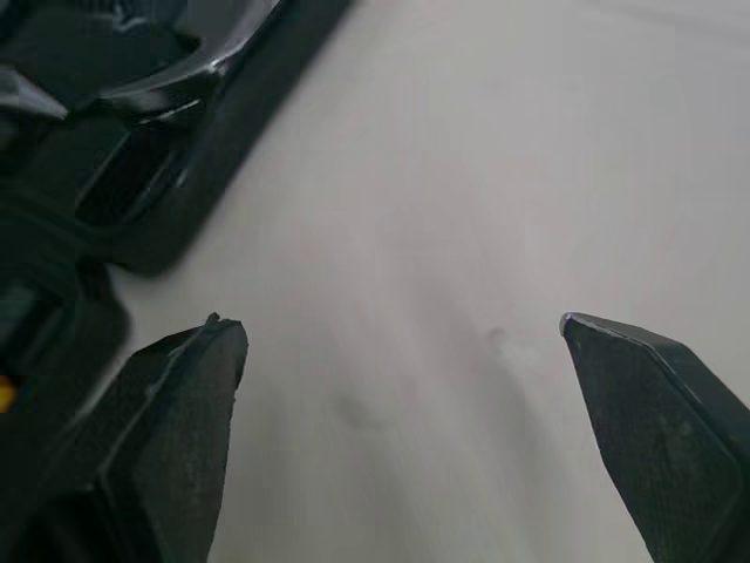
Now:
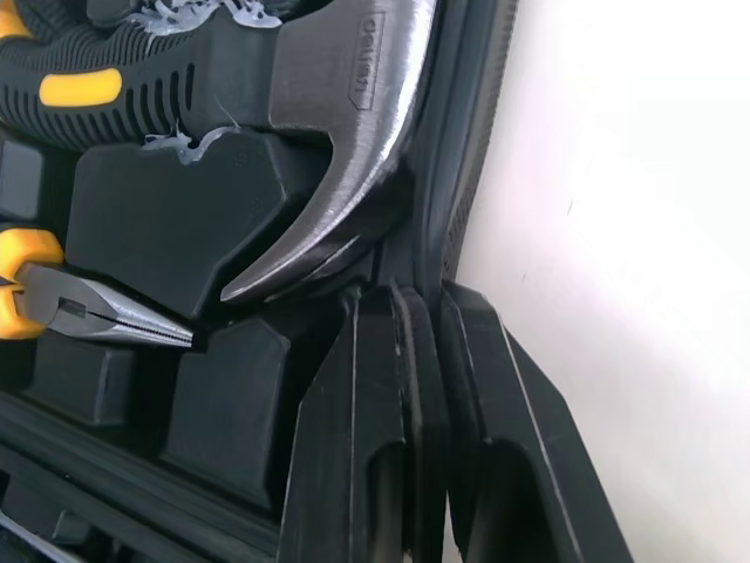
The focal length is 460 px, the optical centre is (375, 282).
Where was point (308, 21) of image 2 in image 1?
out of view
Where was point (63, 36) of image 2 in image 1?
out of view
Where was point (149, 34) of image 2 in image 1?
out of view
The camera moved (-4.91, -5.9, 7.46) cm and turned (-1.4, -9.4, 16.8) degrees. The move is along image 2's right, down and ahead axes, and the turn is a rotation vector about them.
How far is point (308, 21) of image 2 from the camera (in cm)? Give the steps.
In image 1: out of view, so can't triangulate
Depth ≈ 9.3 cm
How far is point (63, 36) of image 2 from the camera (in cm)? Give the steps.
In image 1: out of view, so can't triangulate
Depth ≈ 13.7 cm
